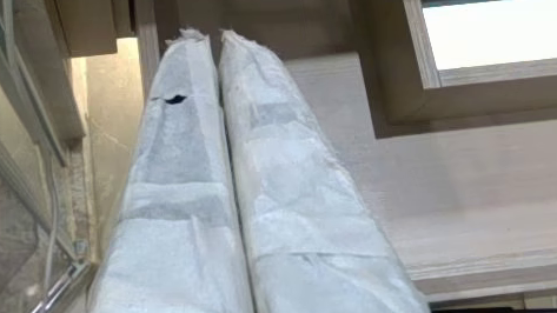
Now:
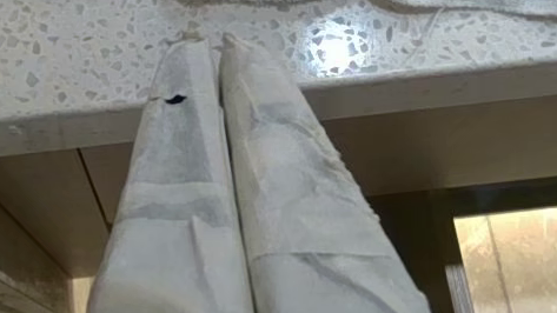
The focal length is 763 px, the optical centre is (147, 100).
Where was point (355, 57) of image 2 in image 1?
out of view
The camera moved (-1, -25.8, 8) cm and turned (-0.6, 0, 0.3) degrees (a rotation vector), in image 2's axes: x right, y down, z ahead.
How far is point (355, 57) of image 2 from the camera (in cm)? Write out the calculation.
Match in image 1: out of view, so can't triangulate
Estimated depth ≈ 24.4 cm
